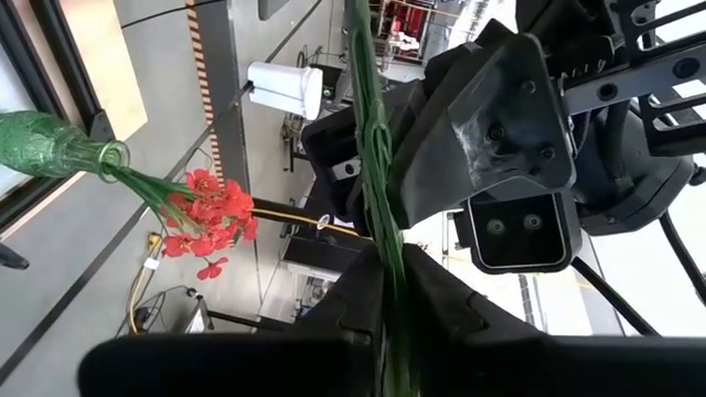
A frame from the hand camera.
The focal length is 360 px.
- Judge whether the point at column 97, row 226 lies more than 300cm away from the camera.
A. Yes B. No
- B
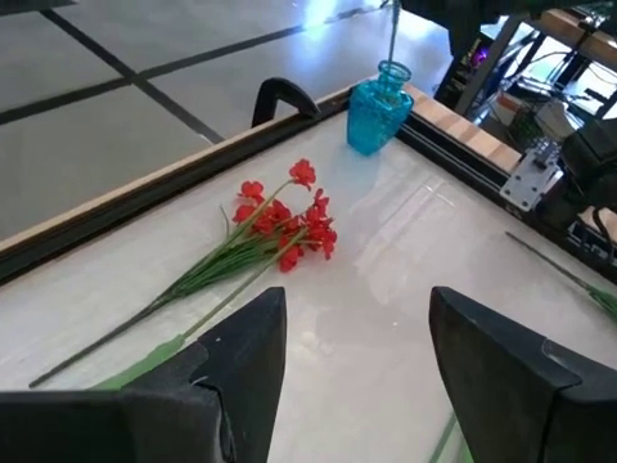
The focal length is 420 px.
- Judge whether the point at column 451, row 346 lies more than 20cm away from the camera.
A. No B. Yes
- A
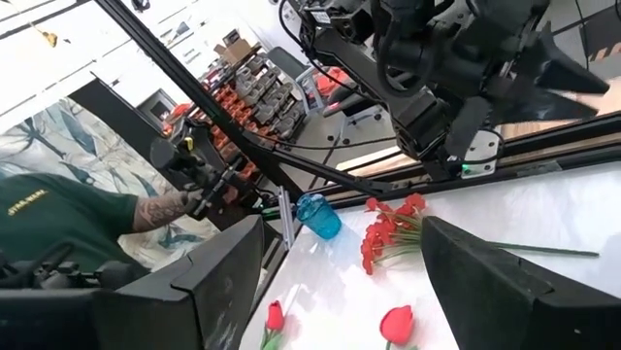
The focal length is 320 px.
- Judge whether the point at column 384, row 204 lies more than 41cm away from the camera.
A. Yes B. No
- A
